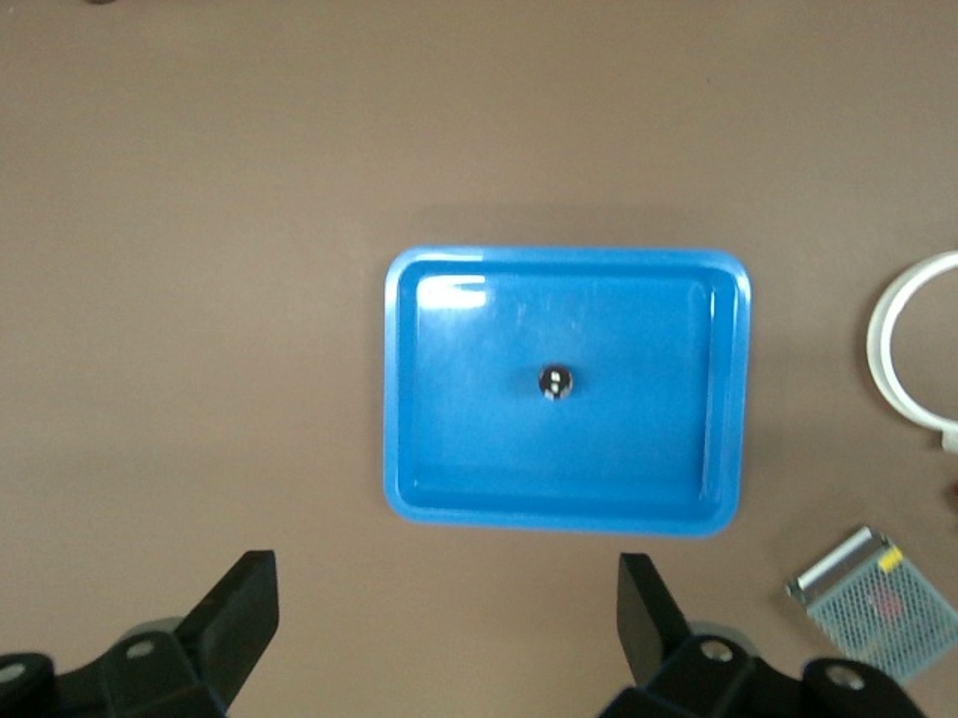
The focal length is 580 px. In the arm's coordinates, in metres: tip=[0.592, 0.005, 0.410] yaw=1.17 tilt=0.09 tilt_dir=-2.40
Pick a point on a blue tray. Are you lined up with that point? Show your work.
Blue tray: pixel (633, 452)
Going straight down, the gripper lands at: (507, 406)
Error right in the picture ≈ 0.122 m
Error up in the picture ≈ -0.048 m
Picture right, in the arm's axes = (cos(yaw), sin(yaw)) = (cos(1.17), sin(1.17)) = (0.390, 0.921)
Picture up, in the arm's axes = (-sin(yaw), cos(yaw)) = (-0.921, 0.390)
Move = error right · picture right + error up · picture up = 0.122 · (0.390, 0.921) + (-0.048) · (-0.921, 0.390) = (0.092, 0.094) m
New position = tip + move = (0.592, 0.005) + (0.092, 0.094) = (0.684, 0.099) m
Length of the move = √(0.092² + 0.094²) = 0.132 m
Lined up (within 0.02 m)? 0.132 ≥ 0.02, so no
